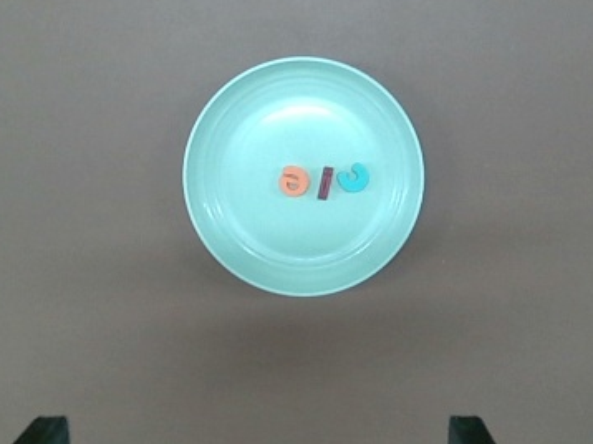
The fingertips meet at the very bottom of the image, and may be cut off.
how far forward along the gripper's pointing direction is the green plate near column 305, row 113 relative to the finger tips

The approach-axis offset between the TCP and the green plate near column 305, row 113 is 38.4 cm.

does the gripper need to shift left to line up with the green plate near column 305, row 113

no

